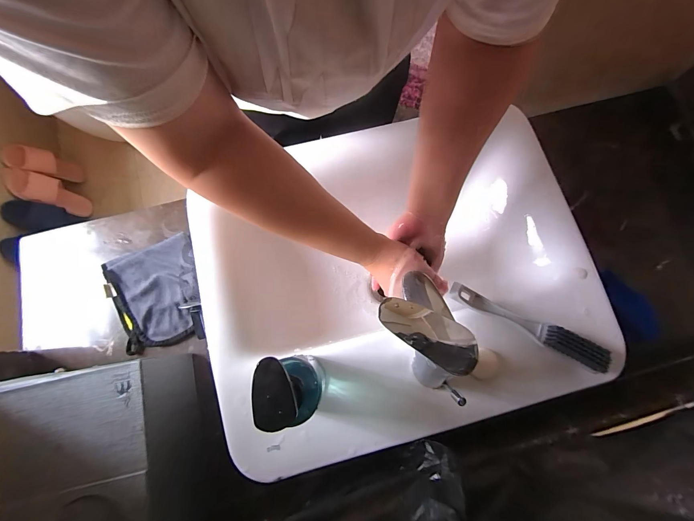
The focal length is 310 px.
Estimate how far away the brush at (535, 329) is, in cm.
40.2
